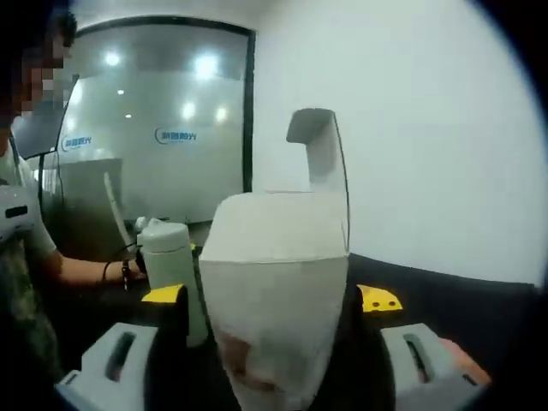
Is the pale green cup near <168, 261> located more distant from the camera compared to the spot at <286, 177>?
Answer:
no
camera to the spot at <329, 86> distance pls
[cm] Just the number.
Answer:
55.8
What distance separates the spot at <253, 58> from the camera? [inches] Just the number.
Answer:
39.3
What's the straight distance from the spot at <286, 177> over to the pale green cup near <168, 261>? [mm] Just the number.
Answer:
702
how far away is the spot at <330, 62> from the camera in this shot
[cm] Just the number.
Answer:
53.2
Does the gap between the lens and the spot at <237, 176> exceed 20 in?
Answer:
yes
